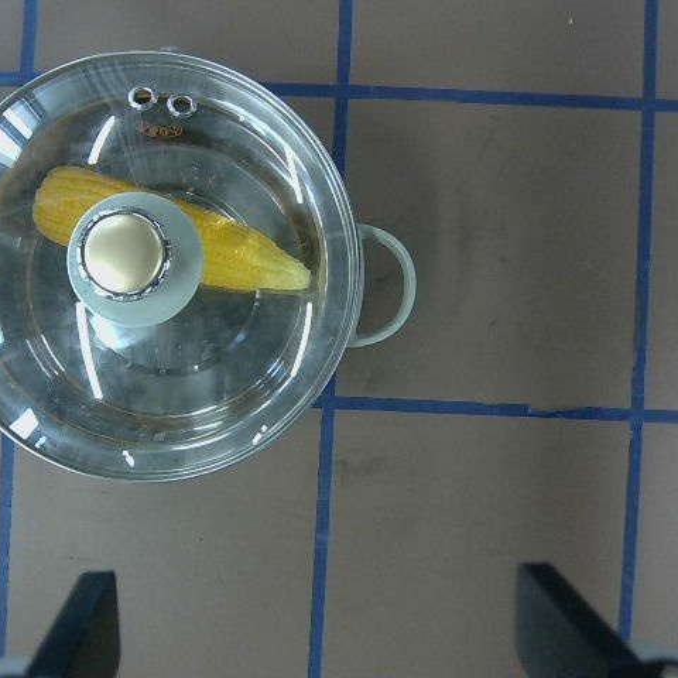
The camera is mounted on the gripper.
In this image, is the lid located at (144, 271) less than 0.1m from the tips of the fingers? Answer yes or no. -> No.
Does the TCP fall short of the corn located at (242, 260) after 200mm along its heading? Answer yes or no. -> Yes.
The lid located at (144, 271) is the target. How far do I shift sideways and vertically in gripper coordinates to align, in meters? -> To line the gripper up with the lid located at (144, 271) in its own frame, it should move 0.068m to the left and 0.076m up.
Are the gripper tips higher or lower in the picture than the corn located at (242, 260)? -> In the picture, the gripper tips appear lower than the corn located at (242, 260).
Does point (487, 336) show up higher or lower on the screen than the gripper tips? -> Point (487, 336) is higher in the photo.
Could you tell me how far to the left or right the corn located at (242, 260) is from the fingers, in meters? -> The lateral move that lines the hand up with the corn located at (242, 260) is 0.026m to the left.
